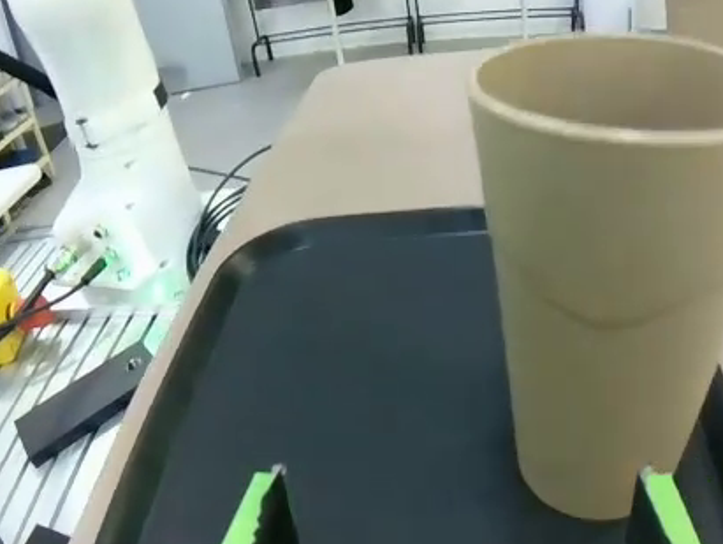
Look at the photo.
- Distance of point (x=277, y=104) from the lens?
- 340.7 cm.
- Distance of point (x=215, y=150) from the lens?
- 304.5 cm.
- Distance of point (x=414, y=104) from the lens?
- 60.0 cm.
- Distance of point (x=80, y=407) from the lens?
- 52.2 cm.
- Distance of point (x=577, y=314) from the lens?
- 15.0 cm.
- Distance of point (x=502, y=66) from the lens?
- 17.2 cm.
